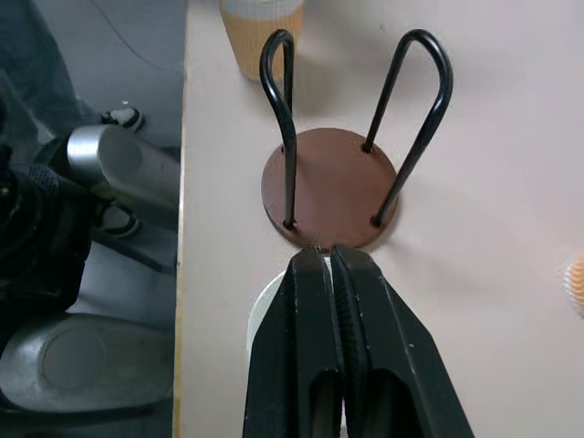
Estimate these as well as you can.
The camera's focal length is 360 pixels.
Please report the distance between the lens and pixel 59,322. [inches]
13.2 in

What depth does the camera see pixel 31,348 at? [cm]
31.9 cm

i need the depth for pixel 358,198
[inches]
10.4 in

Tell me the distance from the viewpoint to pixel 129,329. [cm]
38.9 cm

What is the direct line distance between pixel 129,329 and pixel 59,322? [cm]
7.1 cm

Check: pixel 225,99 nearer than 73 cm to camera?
Yes

